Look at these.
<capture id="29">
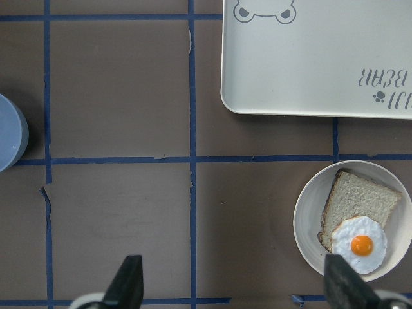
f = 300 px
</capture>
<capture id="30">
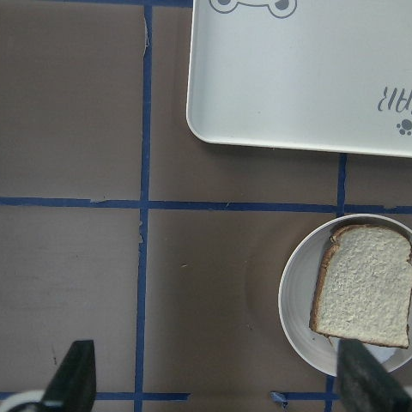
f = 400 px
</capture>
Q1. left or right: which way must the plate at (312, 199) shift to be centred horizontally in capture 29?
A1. left

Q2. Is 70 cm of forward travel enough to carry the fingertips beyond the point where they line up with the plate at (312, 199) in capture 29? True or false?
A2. true

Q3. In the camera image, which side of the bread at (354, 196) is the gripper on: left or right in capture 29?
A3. left

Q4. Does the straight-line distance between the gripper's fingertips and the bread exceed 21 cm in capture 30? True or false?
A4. true

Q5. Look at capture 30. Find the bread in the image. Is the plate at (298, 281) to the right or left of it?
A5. left

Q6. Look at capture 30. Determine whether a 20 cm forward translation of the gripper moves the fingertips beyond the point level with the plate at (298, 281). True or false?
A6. false

